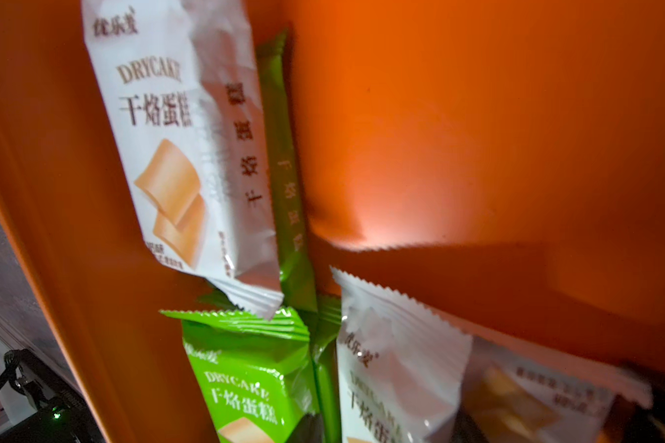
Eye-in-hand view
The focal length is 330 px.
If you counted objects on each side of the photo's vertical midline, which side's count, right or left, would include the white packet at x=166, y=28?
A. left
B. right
A
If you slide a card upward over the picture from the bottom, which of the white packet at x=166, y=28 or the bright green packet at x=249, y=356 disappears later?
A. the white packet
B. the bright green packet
A
